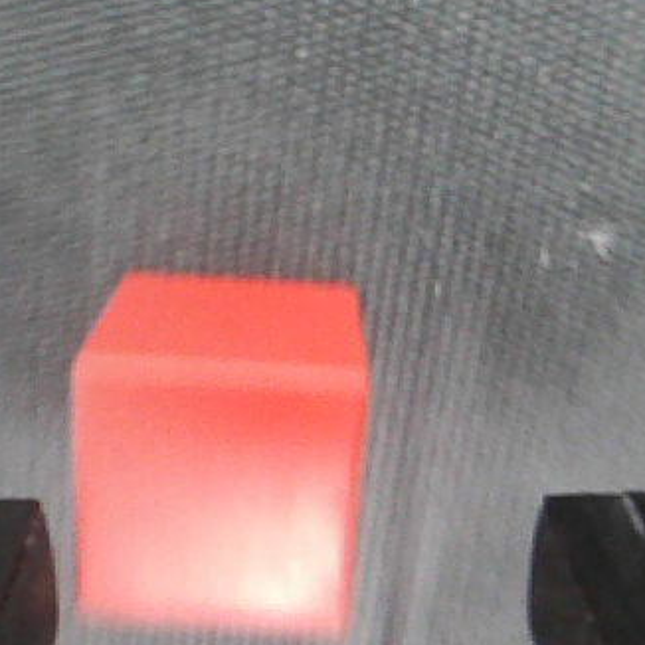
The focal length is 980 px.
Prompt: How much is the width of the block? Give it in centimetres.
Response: 3.1 centimeters

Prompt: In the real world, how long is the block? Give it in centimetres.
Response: 4.4 centimeters

